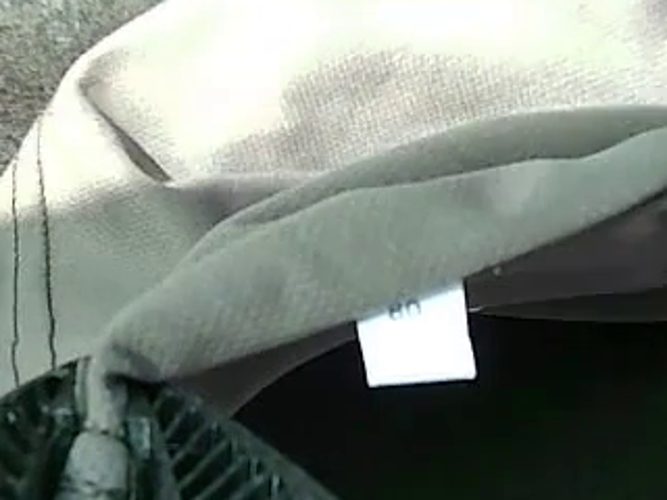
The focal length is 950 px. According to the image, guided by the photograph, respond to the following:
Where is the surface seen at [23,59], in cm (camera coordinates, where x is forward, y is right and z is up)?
(22.3, -7.5, 4.7)

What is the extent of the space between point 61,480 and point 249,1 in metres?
0.118

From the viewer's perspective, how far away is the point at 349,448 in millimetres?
245

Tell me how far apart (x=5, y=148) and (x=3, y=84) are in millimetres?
16

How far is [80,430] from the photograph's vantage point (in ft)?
0.397

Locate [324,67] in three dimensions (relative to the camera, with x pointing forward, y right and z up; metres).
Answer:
(0.194, -0.002, 0.037)

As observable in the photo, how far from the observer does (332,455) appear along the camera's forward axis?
9.66 inches

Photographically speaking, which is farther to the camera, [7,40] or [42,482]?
[7,40]

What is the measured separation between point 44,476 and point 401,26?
0.120 meters

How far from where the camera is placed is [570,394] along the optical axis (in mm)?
243

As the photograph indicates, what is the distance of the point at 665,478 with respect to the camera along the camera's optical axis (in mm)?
248

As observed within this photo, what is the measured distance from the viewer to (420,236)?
0.152 m

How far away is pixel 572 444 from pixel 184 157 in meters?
0.122

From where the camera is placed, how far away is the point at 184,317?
0.135 m

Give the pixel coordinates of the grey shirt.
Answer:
(422, 151)

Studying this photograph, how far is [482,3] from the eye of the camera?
7.66 inches

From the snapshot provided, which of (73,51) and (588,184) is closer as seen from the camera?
(588,184)
